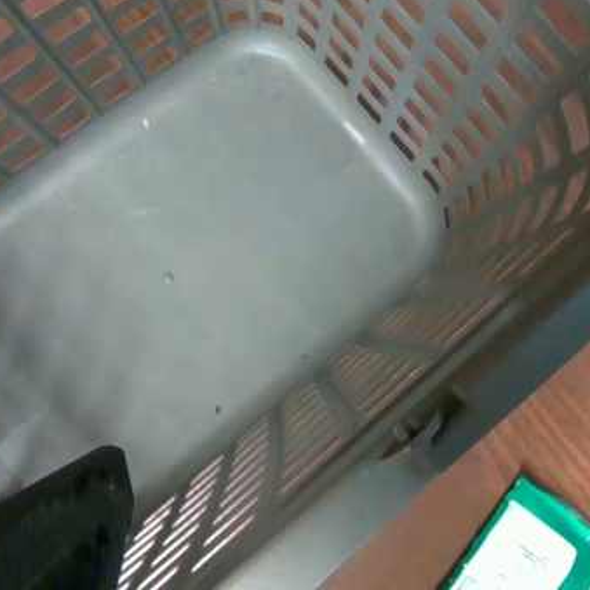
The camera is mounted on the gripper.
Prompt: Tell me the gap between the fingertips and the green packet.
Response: approximately 37.2 centimeters

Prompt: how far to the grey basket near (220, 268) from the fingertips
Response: approximately 33.5 centimeters

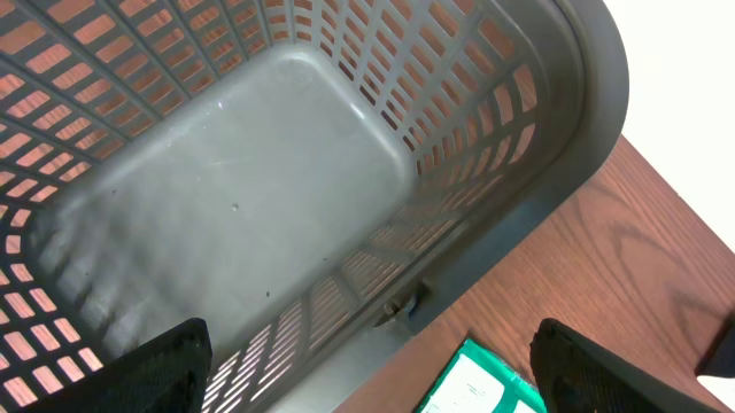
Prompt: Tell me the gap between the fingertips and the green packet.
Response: approximately 37.2 centimeters

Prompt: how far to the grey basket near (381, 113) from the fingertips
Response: approximately 36.2 centimeters

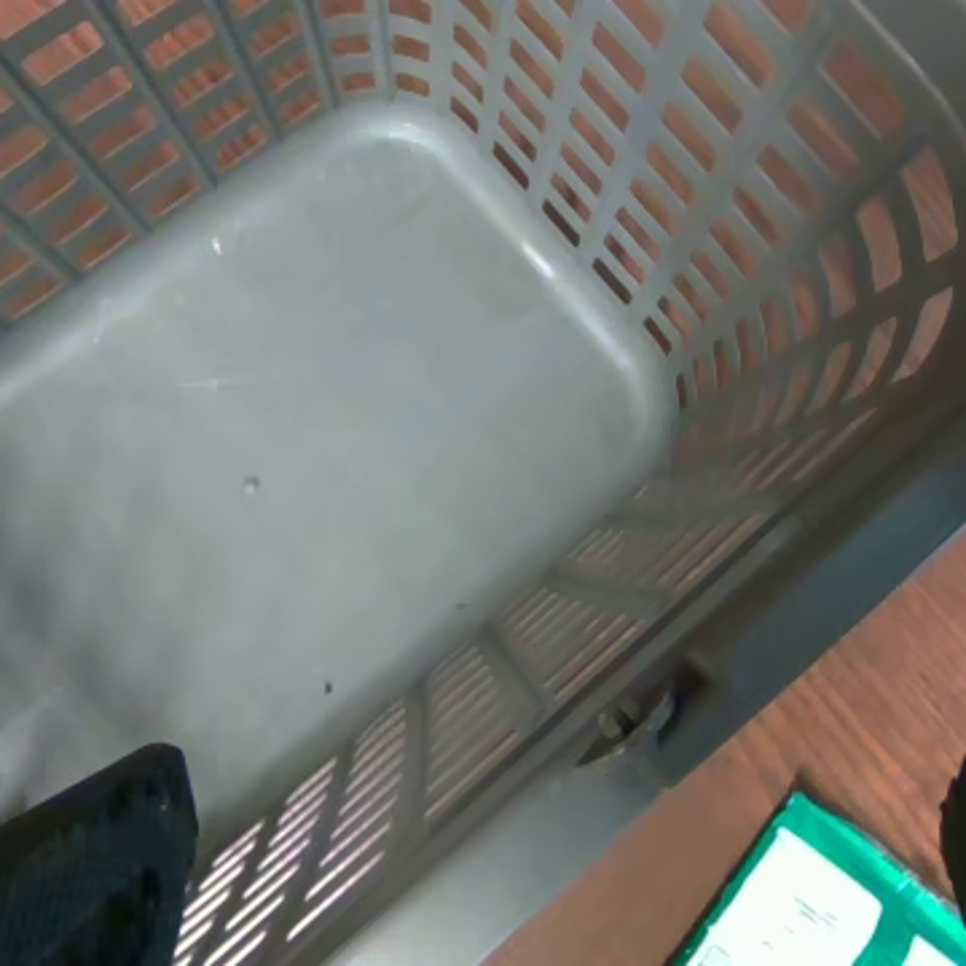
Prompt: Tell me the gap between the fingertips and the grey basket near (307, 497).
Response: approximately 33.4 centimeters

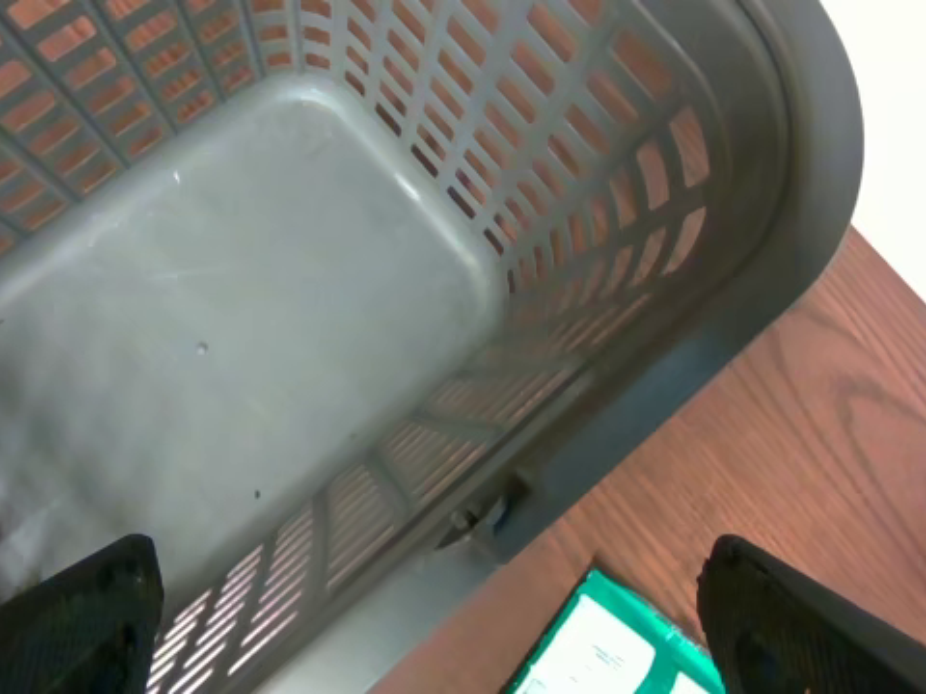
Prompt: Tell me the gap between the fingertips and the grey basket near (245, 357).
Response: approximately 33.4 centimeters

